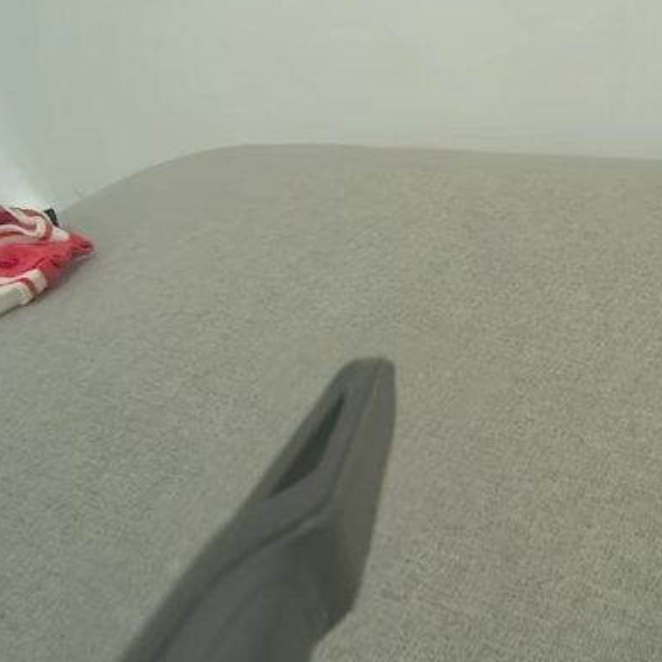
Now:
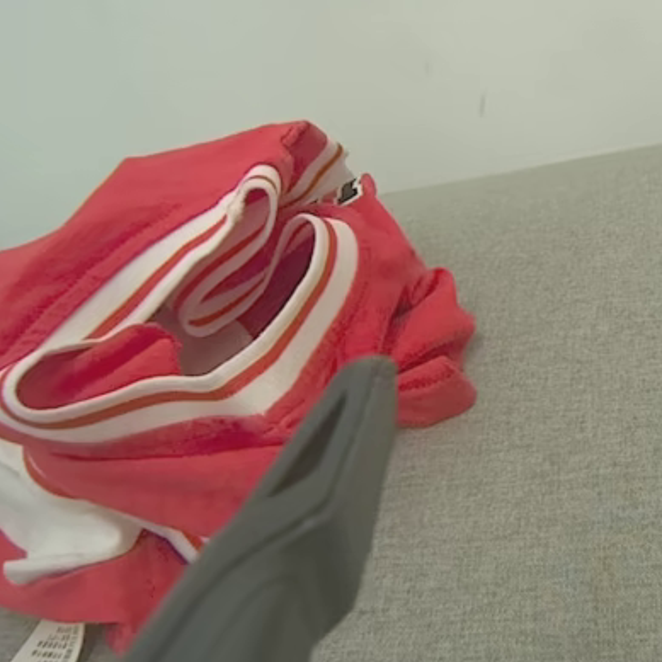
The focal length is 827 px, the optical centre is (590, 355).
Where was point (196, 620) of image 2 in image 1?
on the gripper
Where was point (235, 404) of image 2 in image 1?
out of view
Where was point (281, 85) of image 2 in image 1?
out of view
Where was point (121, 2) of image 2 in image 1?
out of view
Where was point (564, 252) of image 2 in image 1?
out of view
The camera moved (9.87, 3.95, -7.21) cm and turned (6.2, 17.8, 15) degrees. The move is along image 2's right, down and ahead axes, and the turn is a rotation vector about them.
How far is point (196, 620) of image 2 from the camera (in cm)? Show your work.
In image 1: it moves with the camera, so can't triangulate
Depth by eye ≈ 6.9 cm
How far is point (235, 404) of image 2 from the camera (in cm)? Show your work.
In image 1: out of view, so can't triangulate
Depth by eye ≈ 21.3 cm
